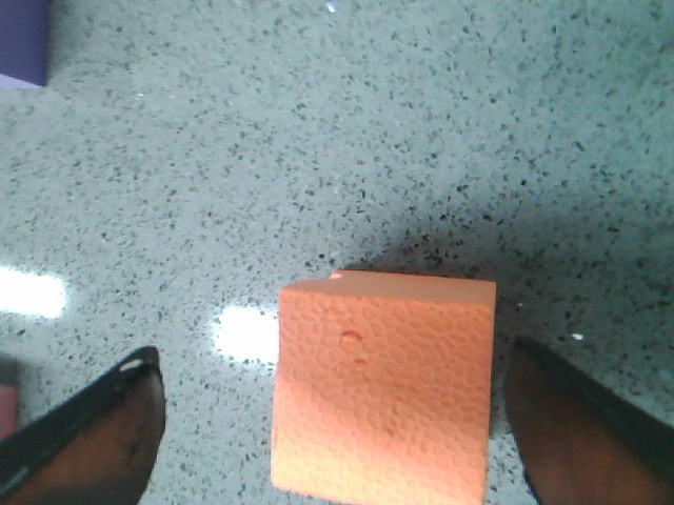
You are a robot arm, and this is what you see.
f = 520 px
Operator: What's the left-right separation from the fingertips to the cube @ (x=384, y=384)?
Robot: right by 1.1 centimeters
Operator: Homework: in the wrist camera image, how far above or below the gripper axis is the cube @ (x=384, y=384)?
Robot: down by 1.5 centimeters
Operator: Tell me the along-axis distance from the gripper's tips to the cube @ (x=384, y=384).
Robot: approximately 2.1 centimeters
